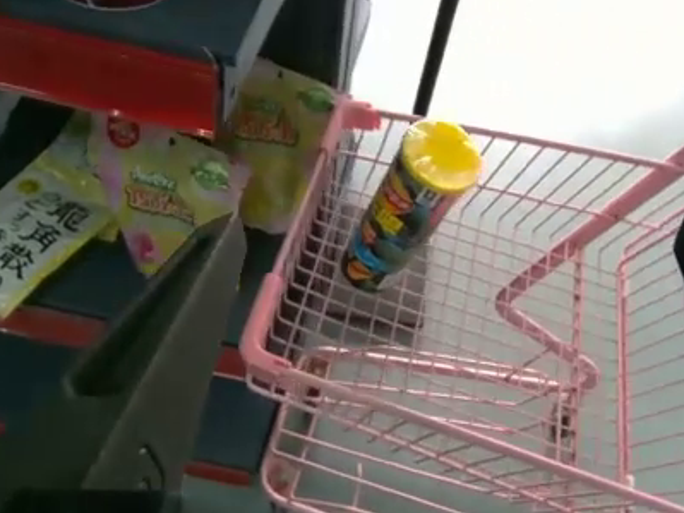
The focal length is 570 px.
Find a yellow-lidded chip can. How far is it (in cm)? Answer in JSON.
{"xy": [434, 172], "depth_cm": 44.9}
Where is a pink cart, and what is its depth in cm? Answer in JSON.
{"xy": [506, 409], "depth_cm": 117.4}
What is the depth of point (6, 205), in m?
0.652
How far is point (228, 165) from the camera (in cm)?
54.3
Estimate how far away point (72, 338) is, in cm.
64.5
